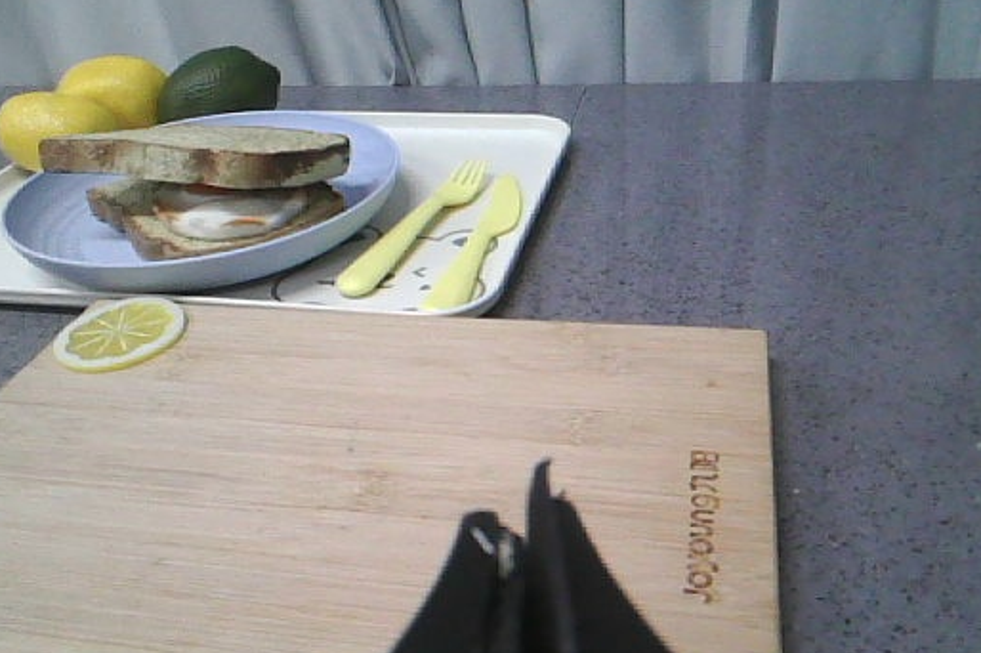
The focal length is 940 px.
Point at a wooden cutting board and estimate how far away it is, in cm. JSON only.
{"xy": [340, 457], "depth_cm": 36.0}
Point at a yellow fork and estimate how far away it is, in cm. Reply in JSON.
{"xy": [409, 230], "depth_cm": 53.0}
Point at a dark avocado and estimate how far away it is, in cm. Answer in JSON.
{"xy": [218, 83], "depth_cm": 64.1}
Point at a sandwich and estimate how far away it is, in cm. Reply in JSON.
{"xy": [207, 205], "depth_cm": 50.1}
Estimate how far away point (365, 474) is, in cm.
35.0
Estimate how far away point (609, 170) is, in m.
0.61
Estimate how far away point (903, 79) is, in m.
0.71
